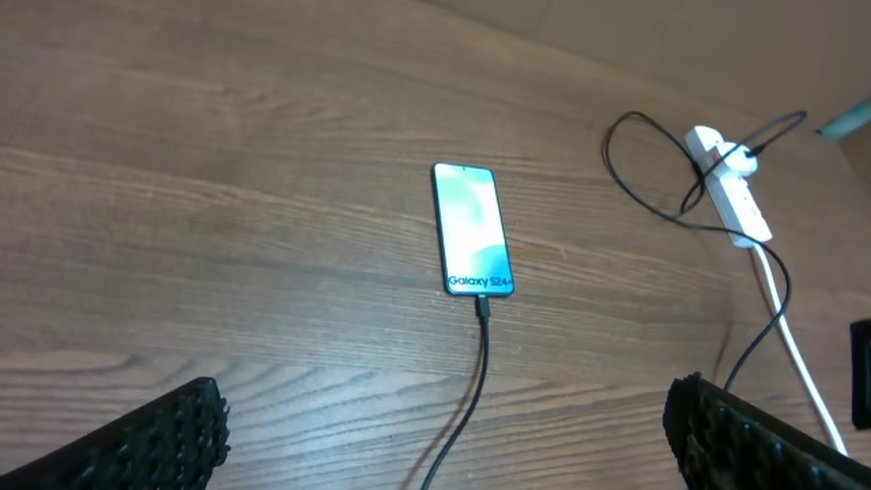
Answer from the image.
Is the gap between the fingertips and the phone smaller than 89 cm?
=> Yes.
